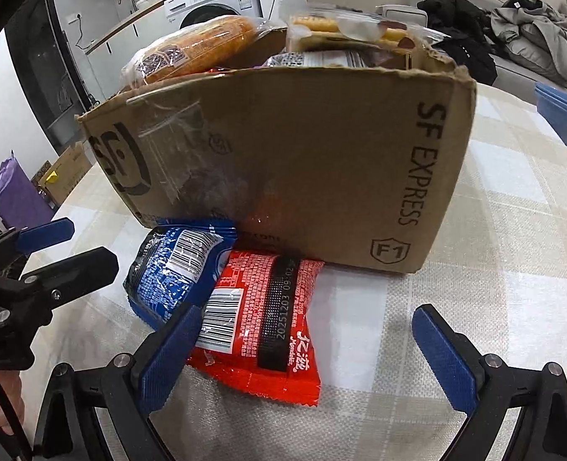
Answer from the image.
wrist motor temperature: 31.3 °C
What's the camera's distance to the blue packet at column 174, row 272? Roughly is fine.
126 millimeters
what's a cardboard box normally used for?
packing, shipping or storing things
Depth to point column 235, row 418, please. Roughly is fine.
108 millimeters
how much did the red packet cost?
can't tell from the photo
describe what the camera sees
A gripper with blue pads is open around a red packet and a blue packet on a checked cloth, in front of a cardboard box filled with packaged items.
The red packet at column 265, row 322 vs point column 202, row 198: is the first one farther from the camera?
No
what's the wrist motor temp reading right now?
The wrist motor reads 31.3 °C.
